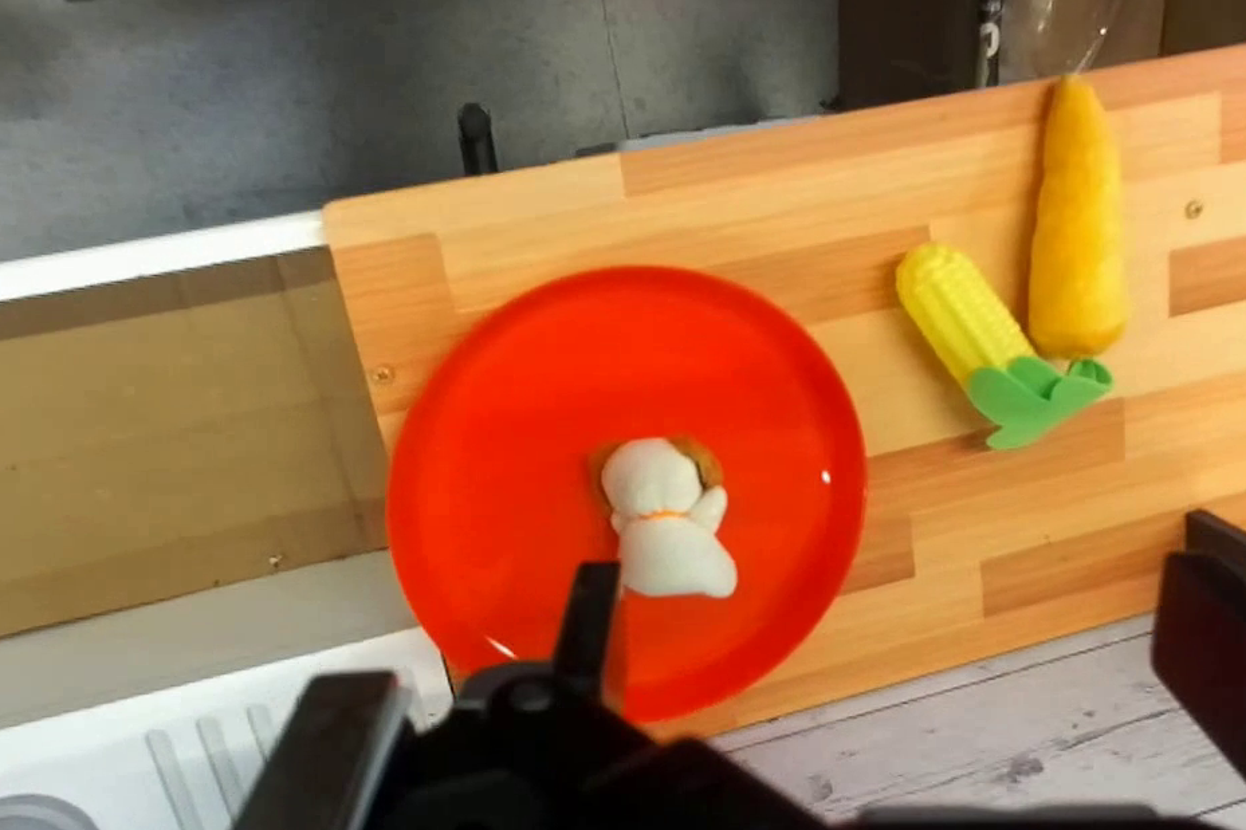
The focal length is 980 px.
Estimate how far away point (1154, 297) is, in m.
0.421
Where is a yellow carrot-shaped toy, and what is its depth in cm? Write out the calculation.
Pixel: (1077, 223)
Edge pixels: (1078, 74), (1078, 358)
Size in pixels = 358 - 74 = 284 px
True size ≈ 10.8 cm
Depth = focal length * true size / size in pixels = 980 * 10.8 / 284 = 37.3 cm
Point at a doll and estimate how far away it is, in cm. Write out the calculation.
Pixel: (669, 528)
Edge pixels: (656, 438), (678, 596)
Size in pixels = sqrt((678 - 656)^2 + (596 - 438)^2) = 160 px
True size ≈ 5.9 cm
Depth = focal length * true size / size in pixels = 980 * 5.9 / 160 = 36.1 cm
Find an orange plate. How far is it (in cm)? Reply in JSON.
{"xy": [514, 389], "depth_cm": 37.1}
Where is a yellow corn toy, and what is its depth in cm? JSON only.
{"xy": [965, 317], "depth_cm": 36.9}
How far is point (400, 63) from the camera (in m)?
0.860
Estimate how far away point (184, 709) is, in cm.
39.4
